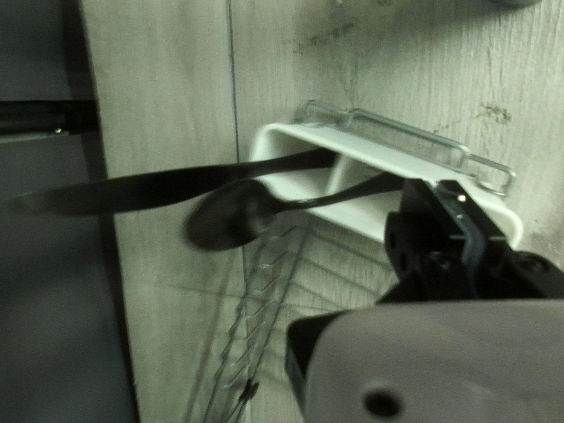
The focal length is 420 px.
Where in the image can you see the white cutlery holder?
(472, 188)

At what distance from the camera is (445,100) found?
0.968 feet

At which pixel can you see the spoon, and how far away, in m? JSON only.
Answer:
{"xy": [230, 219], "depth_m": 0.216}

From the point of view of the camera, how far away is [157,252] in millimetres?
417

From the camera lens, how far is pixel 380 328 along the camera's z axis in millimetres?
77

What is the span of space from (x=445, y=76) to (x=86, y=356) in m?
0.457

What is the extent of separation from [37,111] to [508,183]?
0.425m

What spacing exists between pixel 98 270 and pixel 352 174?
0.329 m

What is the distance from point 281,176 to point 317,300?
0.456 feet

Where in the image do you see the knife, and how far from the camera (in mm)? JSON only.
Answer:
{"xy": [147, 188], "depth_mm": 195}

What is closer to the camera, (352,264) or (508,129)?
(508,129)

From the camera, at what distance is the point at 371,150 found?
272mm

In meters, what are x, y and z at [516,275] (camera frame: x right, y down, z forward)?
(0.061, 0.017, 0.112)

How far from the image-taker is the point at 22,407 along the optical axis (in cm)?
41.0

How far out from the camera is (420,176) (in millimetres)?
248

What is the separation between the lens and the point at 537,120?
28.0cm

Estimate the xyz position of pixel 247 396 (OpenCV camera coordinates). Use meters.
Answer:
(-0.035, 0.185, 0.420)

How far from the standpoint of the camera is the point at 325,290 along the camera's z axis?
1.190 feet

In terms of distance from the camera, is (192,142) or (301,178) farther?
(192,142)

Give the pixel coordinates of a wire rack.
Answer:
(265, 290)

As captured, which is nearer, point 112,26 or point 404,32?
point 404,32
